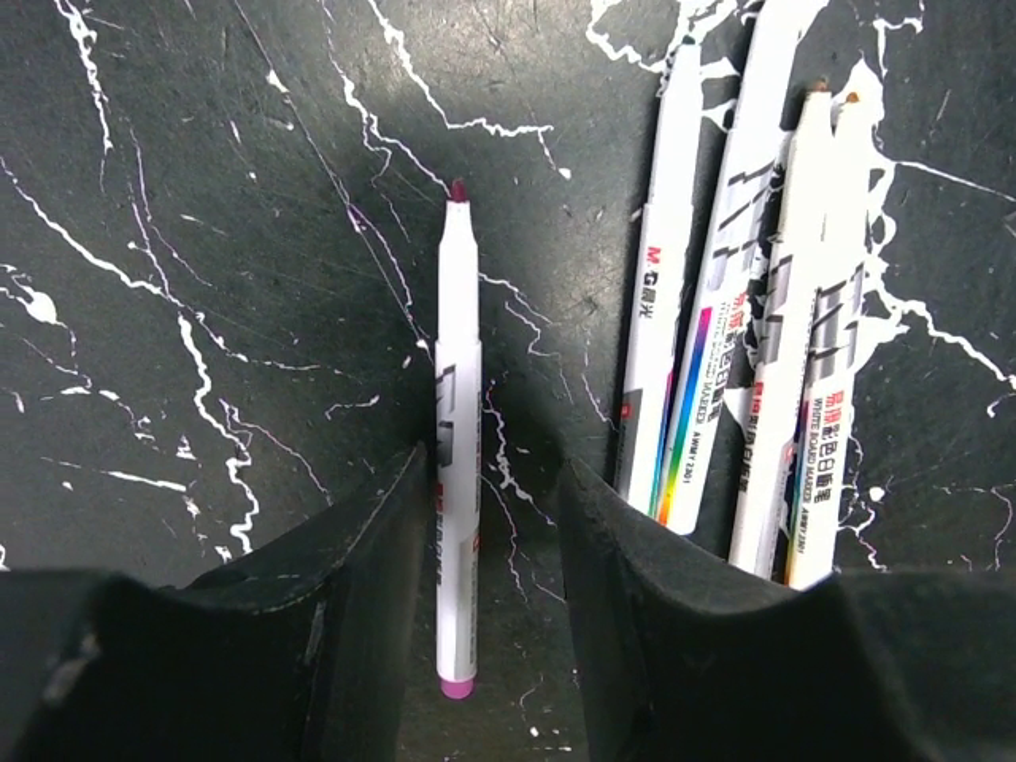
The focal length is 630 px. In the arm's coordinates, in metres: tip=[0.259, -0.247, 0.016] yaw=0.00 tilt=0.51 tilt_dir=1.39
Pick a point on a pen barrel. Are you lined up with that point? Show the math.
Pen barrel: at (456, 361)
Spot straight below the gripper: (488, 459)
Gap right in the picture: about -0.007 m
Gap up in the picture: about 0.028 m
Picture right, in the arm's axes = (cos(yaw), sin(yaw)) = (cos(0.00), sin(0.00)) = (1.000, 0.000)
Picture up, in the arm's axes = (-sin(yaw), cos(yaw)) = (0.000, 1.000)
Move = gap right * picture right + gap up * picture up = -0.007 * (1.000, 0.000) + 0.028 * (0.000, 1.000) = (-0.007, 0.028) m
Target = tip + move = (0.259, -0.247) + (-0.007, 0.028) = (0.252, -0.219) m
Length of the move = sqrt((-0.007)^2 + 0.028^2) = 0.029 m
Lined up (within 0.02 m)? 0.029 >= 0.02, so no
